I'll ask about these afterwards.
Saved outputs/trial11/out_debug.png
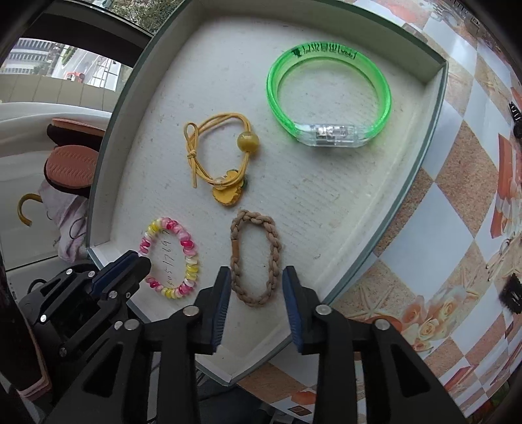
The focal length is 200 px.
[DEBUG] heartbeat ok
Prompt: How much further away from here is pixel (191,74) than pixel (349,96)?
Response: 30 mm

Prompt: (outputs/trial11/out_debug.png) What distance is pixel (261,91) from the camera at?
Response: 115 mm

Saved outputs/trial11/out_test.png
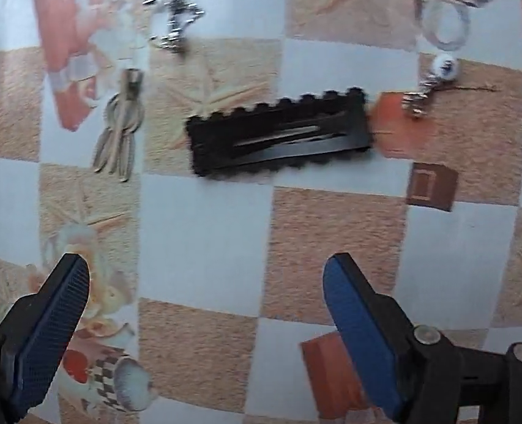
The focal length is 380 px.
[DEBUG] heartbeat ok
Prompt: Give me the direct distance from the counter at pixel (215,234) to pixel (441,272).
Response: 114 mm

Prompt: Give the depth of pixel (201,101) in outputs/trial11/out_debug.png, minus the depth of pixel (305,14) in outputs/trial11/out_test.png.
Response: -25 mm

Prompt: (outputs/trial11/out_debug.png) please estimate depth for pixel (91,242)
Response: 170 mm

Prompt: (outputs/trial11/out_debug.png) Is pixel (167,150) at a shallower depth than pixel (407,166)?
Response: No

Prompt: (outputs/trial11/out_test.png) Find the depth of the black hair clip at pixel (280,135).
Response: 163 mm

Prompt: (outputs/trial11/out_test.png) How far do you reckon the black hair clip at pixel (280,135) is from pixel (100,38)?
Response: 106 mm

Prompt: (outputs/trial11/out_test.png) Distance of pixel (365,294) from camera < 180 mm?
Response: Yes

